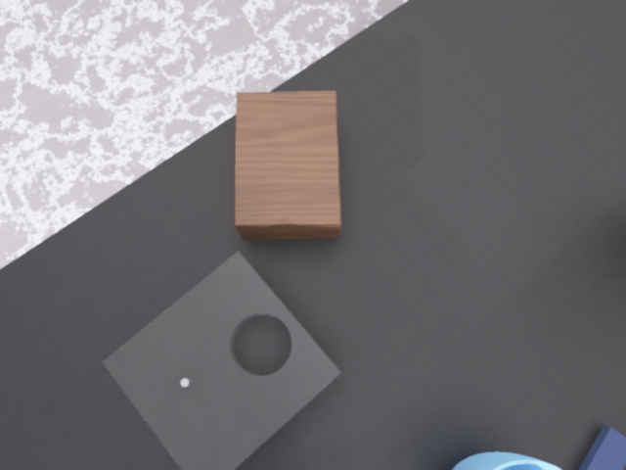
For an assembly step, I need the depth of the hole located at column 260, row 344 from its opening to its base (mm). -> 13
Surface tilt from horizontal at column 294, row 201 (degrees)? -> 0
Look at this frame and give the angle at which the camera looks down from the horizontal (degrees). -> 76
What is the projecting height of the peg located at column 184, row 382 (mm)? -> 10
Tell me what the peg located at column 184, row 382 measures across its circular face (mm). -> 4
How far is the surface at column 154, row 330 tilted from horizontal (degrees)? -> 0
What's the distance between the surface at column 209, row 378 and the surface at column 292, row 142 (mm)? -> 154
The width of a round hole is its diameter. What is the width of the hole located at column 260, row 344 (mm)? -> 34
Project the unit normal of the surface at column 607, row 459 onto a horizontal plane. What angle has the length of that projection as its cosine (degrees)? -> 90
